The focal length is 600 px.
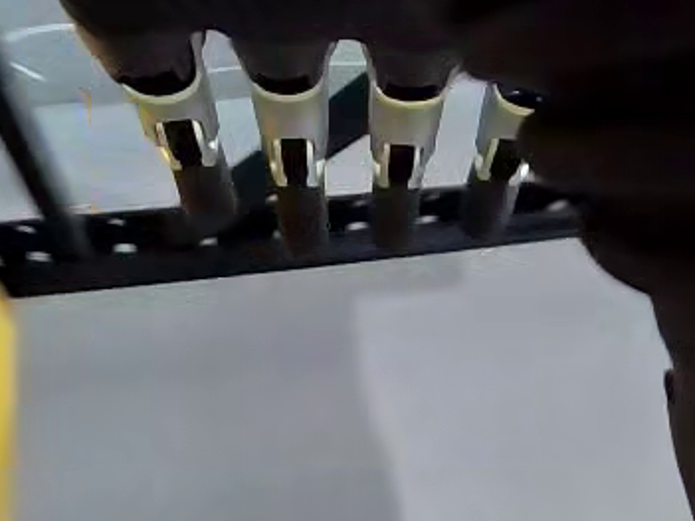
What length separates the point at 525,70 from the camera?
64 mm

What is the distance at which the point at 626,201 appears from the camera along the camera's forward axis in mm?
71

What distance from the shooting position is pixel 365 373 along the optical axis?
58.8cm

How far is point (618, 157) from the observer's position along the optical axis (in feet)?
0.208

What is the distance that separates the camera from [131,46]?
0.118 metres

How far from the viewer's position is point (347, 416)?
0.566 m

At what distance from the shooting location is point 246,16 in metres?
0.085

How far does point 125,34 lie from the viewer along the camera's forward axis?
0.323 feet

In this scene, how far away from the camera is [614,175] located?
0.213 feet
